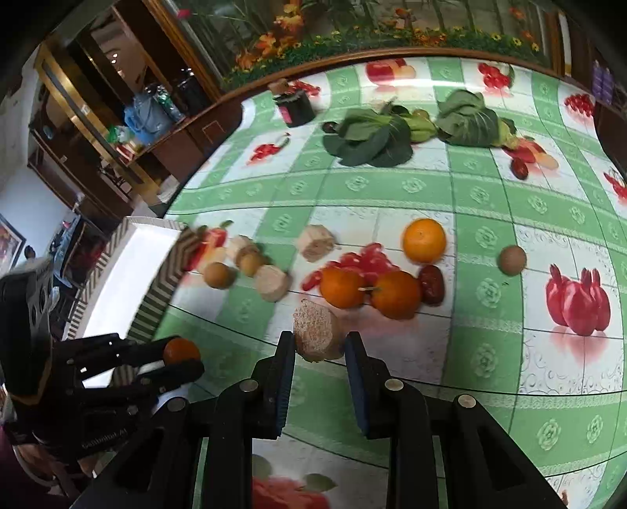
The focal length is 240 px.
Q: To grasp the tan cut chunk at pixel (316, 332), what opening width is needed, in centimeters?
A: In reality, the tan cut chunk at pixel (316, 332) is 2.5 cm wide.
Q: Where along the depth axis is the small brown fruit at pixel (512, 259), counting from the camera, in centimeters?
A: The small brown fruit at pixel (512, 259) is at a depth of 12.9 cm.
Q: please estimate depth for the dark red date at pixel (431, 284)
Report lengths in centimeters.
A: Looking through the camera, the dark red date at pixel (431, 284) is about 14.5 cm away.
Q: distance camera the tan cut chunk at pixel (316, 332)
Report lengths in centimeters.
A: Seen from the camera, the tan cut chunk at pixel (316, 332) lies at a depth of 11.8 cm.
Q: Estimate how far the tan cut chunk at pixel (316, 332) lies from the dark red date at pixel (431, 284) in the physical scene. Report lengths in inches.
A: As the crow flies, the dark red date at pixel (431, 284) to the tan cut chunk at pixel (316, 332) is 3.3 in.
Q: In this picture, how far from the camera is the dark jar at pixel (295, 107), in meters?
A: From where the picture was taken, the dark jar at pixel (295, 107) is about 0.329 m away.
